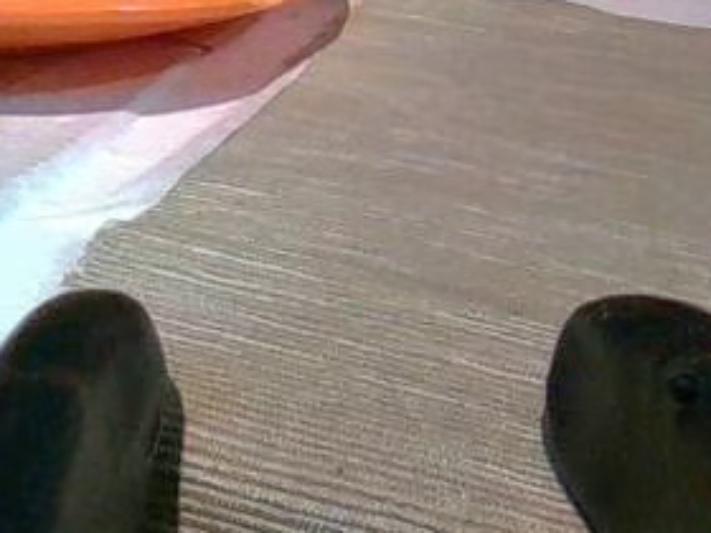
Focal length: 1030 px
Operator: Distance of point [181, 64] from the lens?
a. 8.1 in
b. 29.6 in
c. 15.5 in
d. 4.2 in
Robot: a
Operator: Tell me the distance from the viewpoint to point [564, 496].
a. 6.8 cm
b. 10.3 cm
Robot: b
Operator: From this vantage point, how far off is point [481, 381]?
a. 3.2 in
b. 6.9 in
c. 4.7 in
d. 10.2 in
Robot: c
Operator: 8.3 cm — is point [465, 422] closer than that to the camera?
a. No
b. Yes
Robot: a
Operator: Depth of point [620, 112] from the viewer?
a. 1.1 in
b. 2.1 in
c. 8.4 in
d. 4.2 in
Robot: c
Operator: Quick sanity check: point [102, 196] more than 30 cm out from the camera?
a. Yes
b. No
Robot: b
